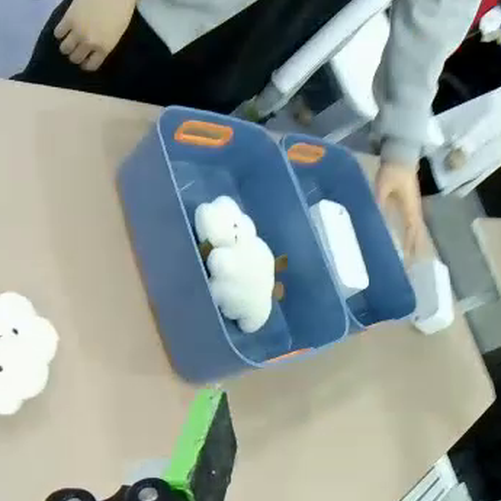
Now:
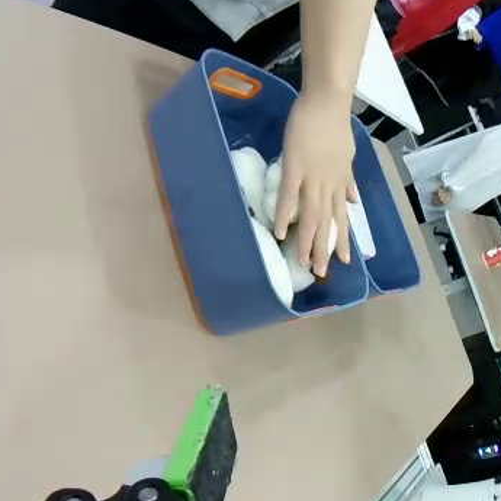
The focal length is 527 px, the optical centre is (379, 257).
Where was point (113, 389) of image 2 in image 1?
[87, 442]
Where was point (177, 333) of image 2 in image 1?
[151, 384]
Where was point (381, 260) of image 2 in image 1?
[374, 289]
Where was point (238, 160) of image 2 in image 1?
[206, 212]
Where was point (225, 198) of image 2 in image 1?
[183, 256]
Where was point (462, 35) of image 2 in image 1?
[486, 37]
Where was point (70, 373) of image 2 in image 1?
[45, 430]
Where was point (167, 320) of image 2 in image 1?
[141, 373]
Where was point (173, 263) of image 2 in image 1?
[147, 318]
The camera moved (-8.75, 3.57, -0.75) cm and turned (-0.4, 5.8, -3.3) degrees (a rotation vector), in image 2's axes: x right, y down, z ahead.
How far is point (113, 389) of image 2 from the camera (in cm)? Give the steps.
Same point in image 1: (87, 442)
Lens distortion: too large to triangulate
Estimated depth: about 35.6 cm
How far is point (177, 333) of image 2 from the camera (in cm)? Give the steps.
Same point in image 1: (151, 384)
Lens distortion: too large to triangulate
Estimated depth: about 43.9 cm
